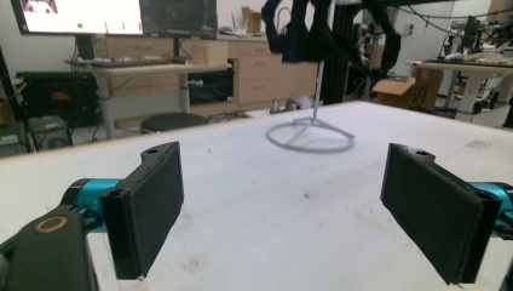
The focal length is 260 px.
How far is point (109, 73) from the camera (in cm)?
120.1
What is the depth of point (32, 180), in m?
0.264
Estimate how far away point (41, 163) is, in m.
0.301
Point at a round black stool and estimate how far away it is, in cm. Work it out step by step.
Position in the image: (166, 121)
Opposite edges: (141, 126), (199, 116)
Size in pixels = √((199 − 141)² + (126 − 116)²) = 59 px
Physical size ≈ 27.8 cm
Distance = focal length × physical size / size in pixels = 260 × 27.8 / 59 = 122.5 cm
